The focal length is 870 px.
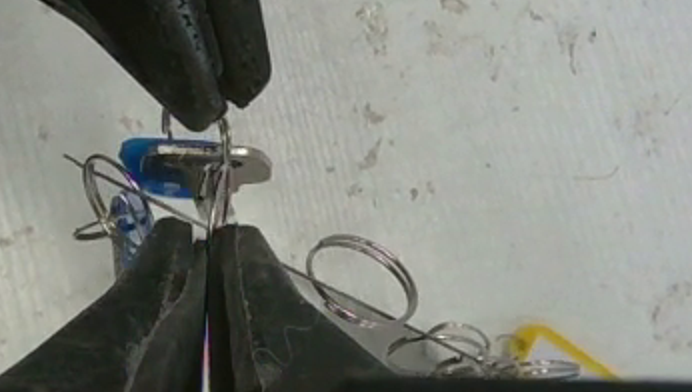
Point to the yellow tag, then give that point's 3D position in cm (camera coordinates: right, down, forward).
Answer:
[561, 351], at (7.5, 5.4, 32.6)

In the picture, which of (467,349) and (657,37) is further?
(657,37)

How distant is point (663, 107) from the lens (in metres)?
0.348

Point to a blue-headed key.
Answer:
[155, 163]

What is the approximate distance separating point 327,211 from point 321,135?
2.8 cm

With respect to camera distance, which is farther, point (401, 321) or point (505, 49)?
point (505, 49)

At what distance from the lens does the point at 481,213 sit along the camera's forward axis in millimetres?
330

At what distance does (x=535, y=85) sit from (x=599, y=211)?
0.171ft

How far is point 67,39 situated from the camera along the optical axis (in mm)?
314

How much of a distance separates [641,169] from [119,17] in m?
0.253

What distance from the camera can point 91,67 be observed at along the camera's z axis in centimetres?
31.4

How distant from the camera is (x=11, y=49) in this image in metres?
0.310

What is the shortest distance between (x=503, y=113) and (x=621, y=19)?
0.062 metres

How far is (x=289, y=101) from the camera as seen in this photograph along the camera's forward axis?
0.324 m

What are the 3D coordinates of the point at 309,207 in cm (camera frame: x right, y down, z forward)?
(-1.4, 0.4, 31.9)

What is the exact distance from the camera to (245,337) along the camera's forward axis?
95 millimetres

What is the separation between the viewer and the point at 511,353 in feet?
1.061

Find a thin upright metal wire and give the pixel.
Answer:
(221, 185)

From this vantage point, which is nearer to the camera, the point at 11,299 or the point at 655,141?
the point at 11,299

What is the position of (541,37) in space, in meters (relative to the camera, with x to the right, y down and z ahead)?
(0.074, -0.062, 0.344)
